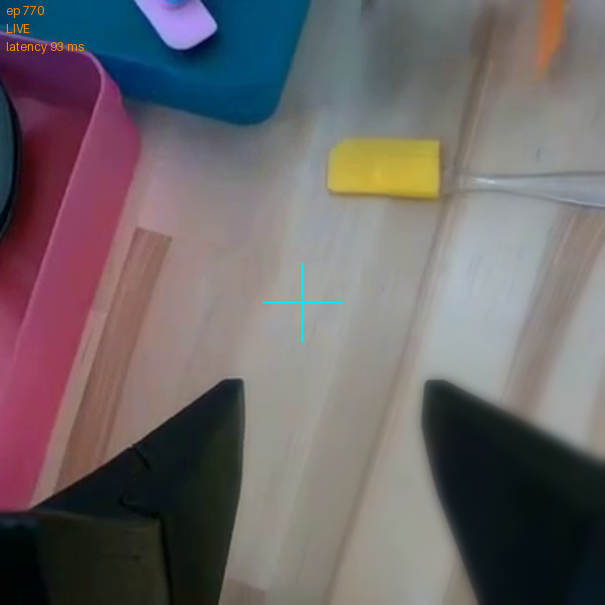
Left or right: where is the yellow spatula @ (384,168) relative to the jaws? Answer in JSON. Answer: {"result": "right"}
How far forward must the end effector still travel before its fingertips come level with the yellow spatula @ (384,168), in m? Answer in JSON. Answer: {"result_m": 0.205}
